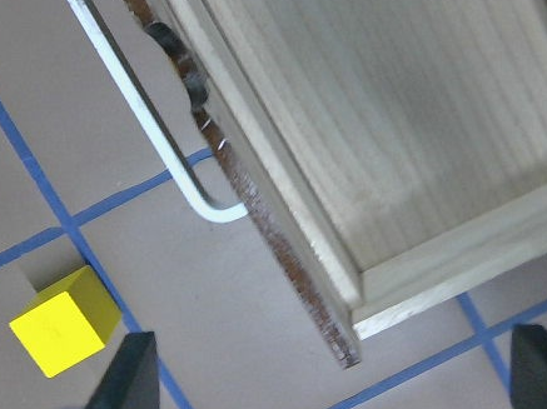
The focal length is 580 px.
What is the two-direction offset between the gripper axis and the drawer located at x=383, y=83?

right: 4.0 cm, then up: 6.8 cm

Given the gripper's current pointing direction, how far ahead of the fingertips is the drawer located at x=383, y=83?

about 15.6 cm

